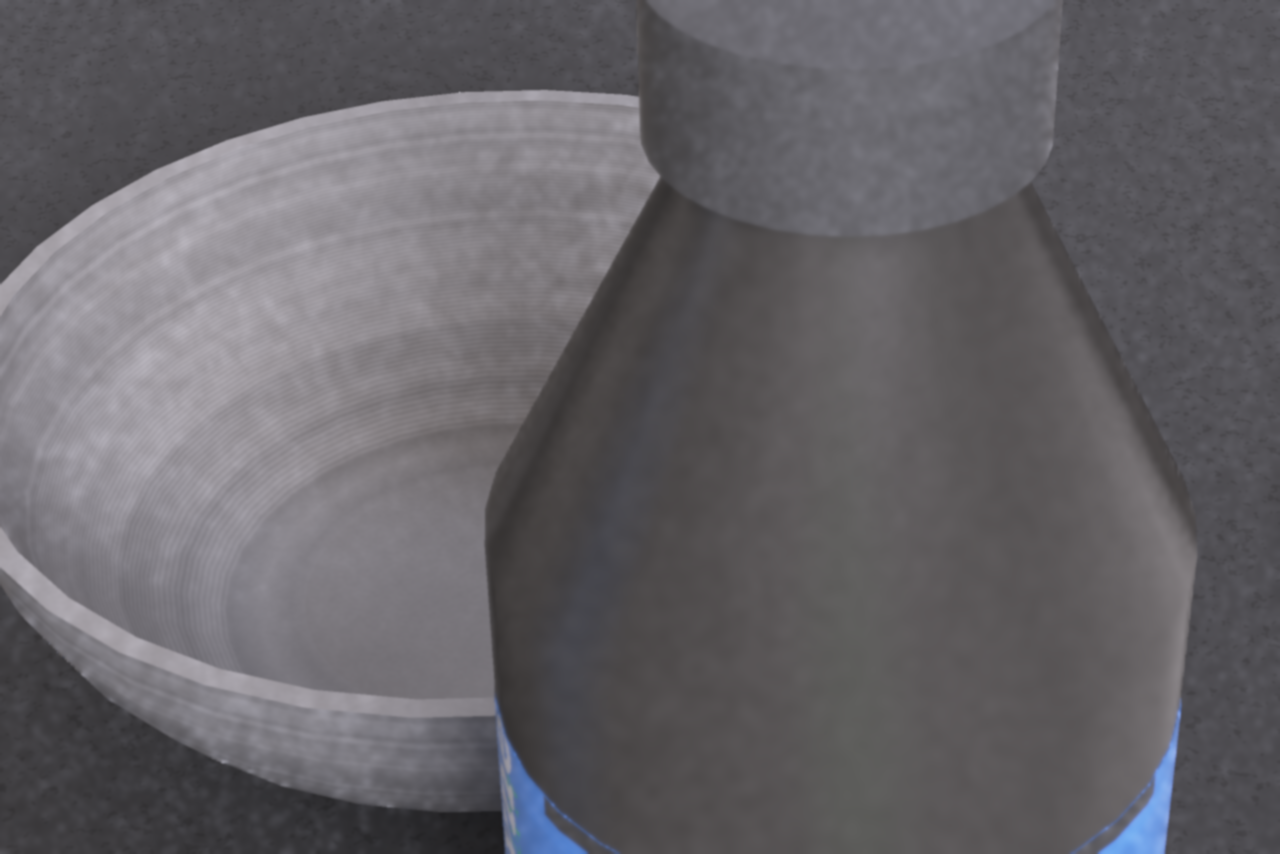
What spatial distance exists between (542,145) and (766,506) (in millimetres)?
227

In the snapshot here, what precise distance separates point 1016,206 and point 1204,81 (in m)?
0.31

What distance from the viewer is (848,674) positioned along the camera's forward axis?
0.673ft

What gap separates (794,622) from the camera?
0.20 metres

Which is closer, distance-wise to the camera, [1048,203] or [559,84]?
[1048,203]

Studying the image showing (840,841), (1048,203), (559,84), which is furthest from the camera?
(559,84)

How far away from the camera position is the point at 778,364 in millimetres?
202

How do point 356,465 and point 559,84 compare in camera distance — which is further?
point 559,84

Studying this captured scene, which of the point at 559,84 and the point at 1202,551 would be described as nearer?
the point at 1202,551

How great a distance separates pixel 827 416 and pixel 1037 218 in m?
0.02

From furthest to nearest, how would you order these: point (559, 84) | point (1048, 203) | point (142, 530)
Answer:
point (559, 84), point (1048, 203), point (142, 530)

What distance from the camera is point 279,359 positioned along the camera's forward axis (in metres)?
0.42

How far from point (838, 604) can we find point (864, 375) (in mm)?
17

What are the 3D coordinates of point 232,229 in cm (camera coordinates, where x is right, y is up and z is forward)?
(-5.9, 2.9, 41.5)

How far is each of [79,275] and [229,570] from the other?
0.05 meters

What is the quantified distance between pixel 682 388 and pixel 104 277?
8.27 inches

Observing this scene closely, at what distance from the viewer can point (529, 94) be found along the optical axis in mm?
423

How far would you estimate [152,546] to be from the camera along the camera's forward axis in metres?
0.39

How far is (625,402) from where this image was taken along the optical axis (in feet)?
0.69

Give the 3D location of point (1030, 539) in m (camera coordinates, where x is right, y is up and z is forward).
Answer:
(0.028, -0.008, 0.207)

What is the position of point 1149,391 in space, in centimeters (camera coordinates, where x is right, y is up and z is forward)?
(7.7, 0.5, 43.2)

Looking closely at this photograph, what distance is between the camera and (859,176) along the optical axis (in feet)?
0.64

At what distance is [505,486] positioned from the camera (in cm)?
22.7
